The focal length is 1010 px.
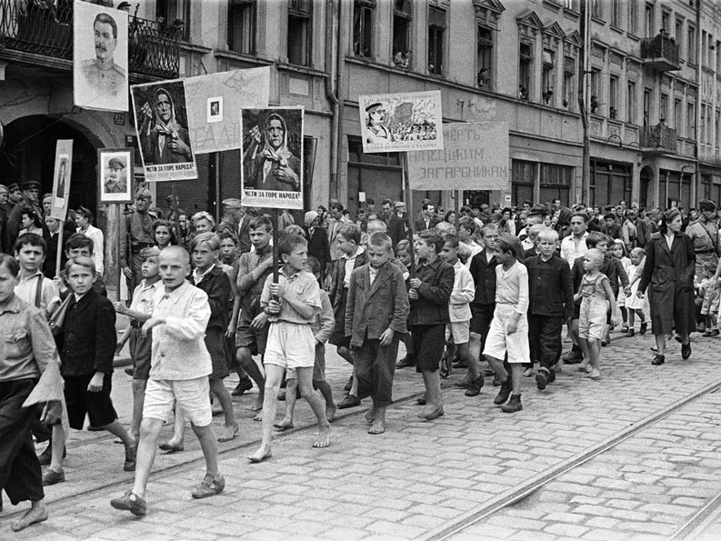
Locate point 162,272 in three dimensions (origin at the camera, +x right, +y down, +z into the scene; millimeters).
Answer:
(-1237, 11, 6329)

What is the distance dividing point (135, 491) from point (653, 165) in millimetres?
41436

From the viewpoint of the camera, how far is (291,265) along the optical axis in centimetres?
784

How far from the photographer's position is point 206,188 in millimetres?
21611

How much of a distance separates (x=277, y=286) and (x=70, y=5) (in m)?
11.8

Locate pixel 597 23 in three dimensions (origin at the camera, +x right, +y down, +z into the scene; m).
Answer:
(9.06, -9.44, 38.71)

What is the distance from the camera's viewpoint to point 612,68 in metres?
40.1

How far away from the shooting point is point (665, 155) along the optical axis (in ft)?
147

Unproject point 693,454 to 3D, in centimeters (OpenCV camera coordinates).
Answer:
(250, 138, 761)

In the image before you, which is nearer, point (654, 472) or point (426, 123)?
point (654, 472)

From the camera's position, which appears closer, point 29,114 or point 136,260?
point 136,260

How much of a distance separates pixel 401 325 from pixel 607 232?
11.8 meters

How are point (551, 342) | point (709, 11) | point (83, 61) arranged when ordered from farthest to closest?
1. point (709, 11)
2. point (83, 61)
3. point (551, 342)

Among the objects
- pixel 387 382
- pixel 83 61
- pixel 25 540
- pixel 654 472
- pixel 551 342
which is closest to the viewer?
pixel 25 540

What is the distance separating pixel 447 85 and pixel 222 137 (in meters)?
17.3

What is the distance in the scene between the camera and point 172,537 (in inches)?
215

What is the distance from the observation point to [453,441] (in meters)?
8.03

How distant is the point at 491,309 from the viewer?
11.0m

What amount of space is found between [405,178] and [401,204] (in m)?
5.25

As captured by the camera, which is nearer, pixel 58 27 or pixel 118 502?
pixel 118 502

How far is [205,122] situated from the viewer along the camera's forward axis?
12.5m

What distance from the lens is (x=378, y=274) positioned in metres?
8.63

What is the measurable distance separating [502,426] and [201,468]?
2773 mm
